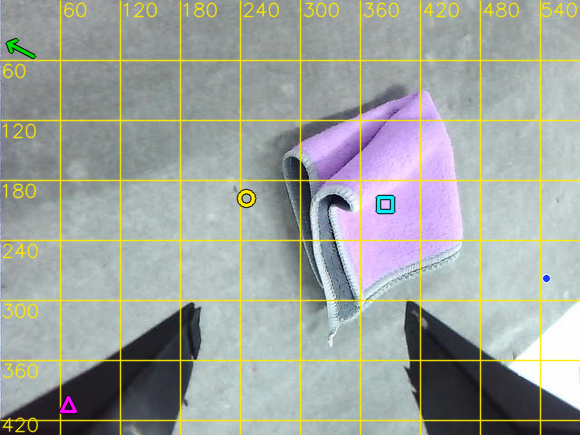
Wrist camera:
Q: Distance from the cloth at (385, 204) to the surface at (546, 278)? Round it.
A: ~25 centimetres.
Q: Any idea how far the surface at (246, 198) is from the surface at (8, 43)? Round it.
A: ~13 centimetres.
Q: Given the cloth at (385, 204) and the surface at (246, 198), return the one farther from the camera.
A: The cloth at (385, 204).
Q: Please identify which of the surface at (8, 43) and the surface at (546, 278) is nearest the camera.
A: The surface at (8, 43).
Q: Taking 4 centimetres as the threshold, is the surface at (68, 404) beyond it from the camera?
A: Yes.
